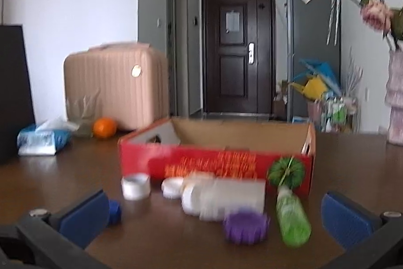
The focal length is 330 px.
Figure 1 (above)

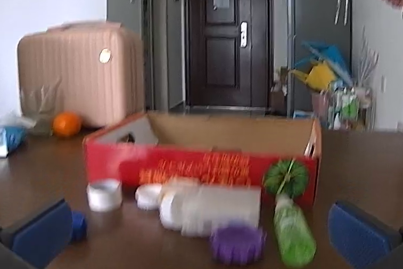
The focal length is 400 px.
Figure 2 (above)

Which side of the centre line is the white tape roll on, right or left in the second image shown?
Left.
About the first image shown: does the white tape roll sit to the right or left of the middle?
Left.
